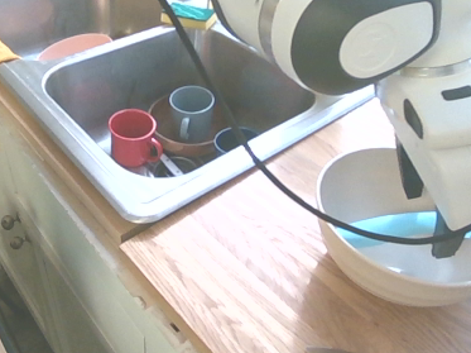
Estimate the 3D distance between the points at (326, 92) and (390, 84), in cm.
8.1
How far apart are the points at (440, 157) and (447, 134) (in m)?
0.02
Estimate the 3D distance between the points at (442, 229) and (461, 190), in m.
0.10
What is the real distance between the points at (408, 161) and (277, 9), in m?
0.28
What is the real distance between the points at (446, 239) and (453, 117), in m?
0.16
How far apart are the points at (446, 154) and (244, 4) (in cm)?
18.7
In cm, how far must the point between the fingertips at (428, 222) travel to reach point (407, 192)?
4.1
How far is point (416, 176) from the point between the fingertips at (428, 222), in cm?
4.9
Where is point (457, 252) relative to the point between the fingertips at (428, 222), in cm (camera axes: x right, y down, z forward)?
0.4, 1.9, -4.5
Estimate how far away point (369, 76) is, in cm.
33.3
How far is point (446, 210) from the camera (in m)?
0.38
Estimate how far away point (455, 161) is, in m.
0.36
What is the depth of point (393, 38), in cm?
32.2
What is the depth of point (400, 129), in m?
0.48
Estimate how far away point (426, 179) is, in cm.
42.5
